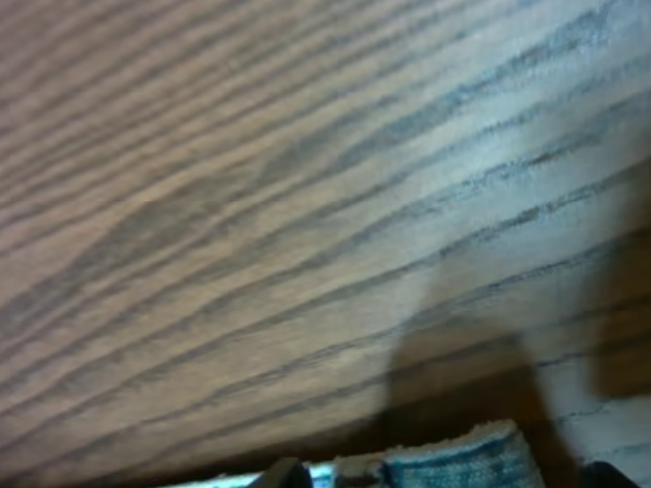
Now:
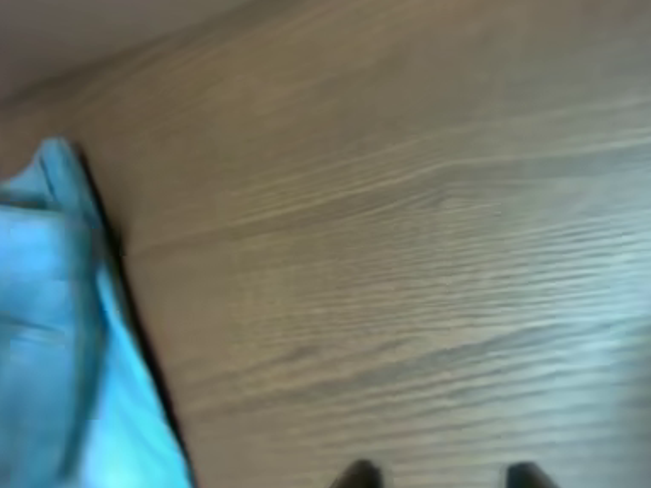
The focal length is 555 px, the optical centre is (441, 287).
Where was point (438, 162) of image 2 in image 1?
out of view
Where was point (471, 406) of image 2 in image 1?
[98, 404]
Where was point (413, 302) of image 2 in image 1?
out of view
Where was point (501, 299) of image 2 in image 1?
[69, 158]
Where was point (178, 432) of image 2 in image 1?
out of view
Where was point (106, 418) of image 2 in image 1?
out of view
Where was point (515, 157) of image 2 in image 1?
out of view
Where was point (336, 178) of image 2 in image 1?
out of view
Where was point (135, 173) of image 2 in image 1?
out of view
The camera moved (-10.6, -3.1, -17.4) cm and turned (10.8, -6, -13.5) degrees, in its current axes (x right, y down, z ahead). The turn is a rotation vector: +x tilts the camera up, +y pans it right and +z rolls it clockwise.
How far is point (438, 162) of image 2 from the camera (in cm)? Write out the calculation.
In image 1: out of view, so can't triangulate
Depth: about 34.1 cm
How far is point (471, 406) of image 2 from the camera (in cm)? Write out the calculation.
In image 1: (98, 404)
Lens distortion: small
With the camera's turn undone = (98, 404) rotated by (-10.8, 6, 13.5) degrees = (131, 430)
Disparity in x = 131 - 471 = -340 px
Pixels from centre = 131 - 441 = -310 px
Depth = (focal length * move right - pixels from centre * move ahead) / disparity = (555 * (-10.6) - (-310) * (-17.4)) / (-340) = (-5883 - 5394) / (-340) = -11277 / (-340) = 33.2 cm
